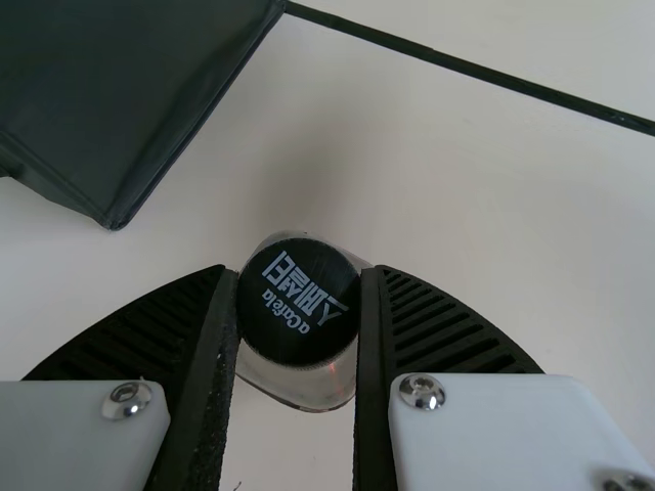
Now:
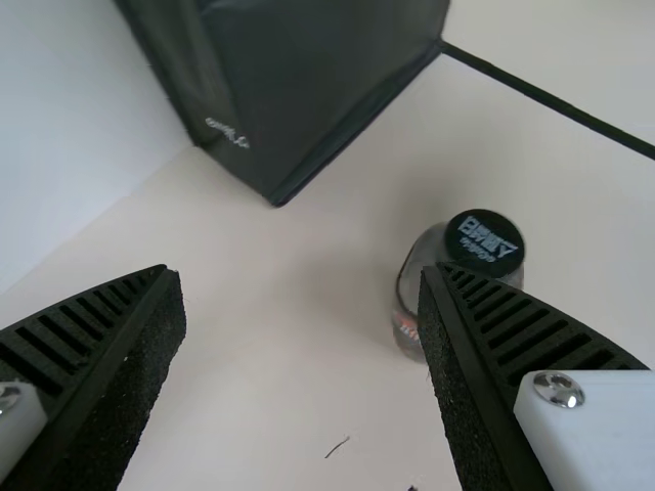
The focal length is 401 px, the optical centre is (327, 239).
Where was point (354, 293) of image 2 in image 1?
hidden
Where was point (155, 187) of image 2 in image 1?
out of view
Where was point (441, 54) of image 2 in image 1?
[283, 15]
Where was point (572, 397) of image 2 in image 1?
on the gripper
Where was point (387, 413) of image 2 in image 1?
[279, 442]
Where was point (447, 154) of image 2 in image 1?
[305, 128]
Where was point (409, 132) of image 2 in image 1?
[259, 111]
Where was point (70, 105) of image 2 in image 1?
out of view
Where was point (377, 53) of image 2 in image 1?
[187, 25]
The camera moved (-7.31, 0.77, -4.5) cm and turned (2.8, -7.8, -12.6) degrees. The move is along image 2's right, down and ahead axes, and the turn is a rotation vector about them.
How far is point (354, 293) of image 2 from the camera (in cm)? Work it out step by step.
Match in image 1: hidden, so can't triangulate
Estimated depth ≈ 35.0 cm
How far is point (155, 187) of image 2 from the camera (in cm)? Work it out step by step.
Match in image 1: out of view, so can't triangulate
Estimated depth ≈ 40.9 cm
